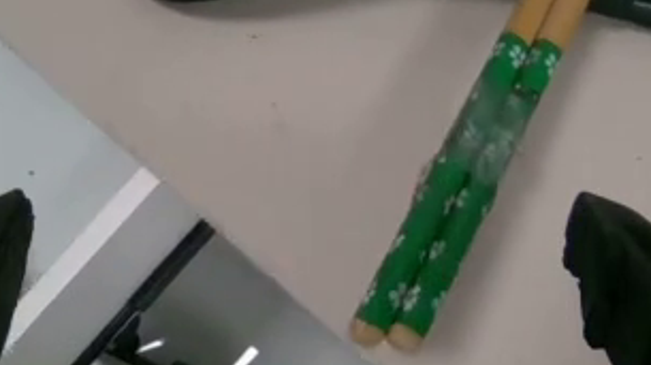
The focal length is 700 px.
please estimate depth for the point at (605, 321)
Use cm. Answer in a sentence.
Judging by eye, the point at (605, 321) is 11.5cm from the camera.
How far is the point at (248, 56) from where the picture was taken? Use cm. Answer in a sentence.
The range from the camera to the point at (248, 56) is 18.9cm.
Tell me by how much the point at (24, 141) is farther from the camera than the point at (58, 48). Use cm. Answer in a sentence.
Relative to the camera, the point at (24, 141) is deeper than the point at (58, 48) by 42.3cm.
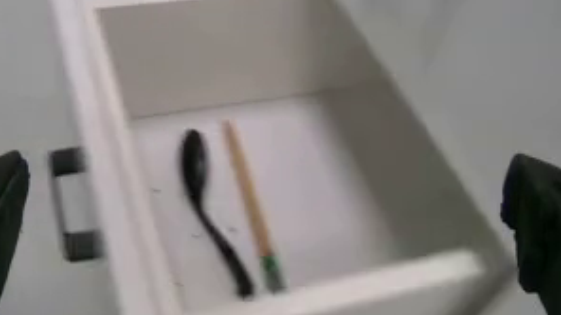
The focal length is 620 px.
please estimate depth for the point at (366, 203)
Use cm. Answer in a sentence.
Judging by eye, the point at (366, 203) is 57.5cm from the camera.
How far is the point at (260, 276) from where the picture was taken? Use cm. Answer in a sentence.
The range from the camera to the point at (260, 276) is 51.0cm.
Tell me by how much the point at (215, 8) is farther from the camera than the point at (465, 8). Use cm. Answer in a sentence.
Relative to the camera, the point at (215, 8) is deeper than the point at (465, 8) by 19.0cm.
